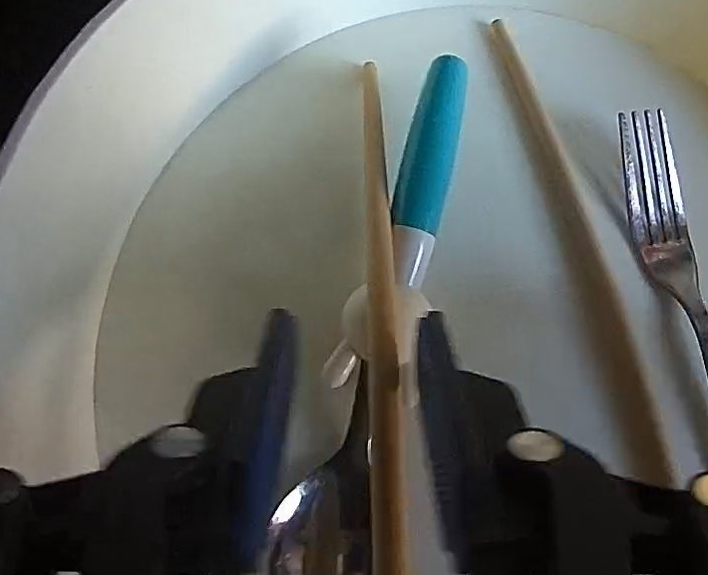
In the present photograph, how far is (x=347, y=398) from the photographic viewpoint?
15.8cm

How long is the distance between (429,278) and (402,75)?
7.1cm

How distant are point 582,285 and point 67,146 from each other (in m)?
0.146

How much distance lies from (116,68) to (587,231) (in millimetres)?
143

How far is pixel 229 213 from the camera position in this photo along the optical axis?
172 millimetres

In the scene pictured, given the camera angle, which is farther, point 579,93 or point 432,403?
point 579,93

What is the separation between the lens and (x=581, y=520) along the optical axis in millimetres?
68

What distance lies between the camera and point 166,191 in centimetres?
17.3

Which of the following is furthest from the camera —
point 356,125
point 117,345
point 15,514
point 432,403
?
point 356,125

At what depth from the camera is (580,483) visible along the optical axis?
0.242 ft

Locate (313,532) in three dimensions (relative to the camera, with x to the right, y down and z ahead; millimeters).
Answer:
(-9, 59, 138)

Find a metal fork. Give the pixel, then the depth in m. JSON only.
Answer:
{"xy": [664, 208], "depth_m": 0.178}

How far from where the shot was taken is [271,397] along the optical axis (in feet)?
0.325

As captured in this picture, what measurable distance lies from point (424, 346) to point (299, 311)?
0.199 feet

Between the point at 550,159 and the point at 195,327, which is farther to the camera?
the point at 550,159

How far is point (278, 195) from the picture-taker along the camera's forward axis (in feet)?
0.576

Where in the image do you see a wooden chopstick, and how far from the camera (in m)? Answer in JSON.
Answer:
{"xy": [380, 304], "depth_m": 0.141}

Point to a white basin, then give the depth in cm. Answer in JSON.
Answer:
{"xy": [36, 208], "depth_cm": 12.3}

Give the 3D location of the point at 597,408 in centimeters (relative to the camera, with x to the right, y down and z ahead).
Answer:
(6.8, 3.6, 16.2)

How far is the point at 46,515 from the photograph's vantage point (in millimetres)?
75

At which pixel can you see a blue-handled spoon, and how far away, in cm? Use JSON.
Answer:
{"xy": [426, 145], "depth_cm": 15.6}
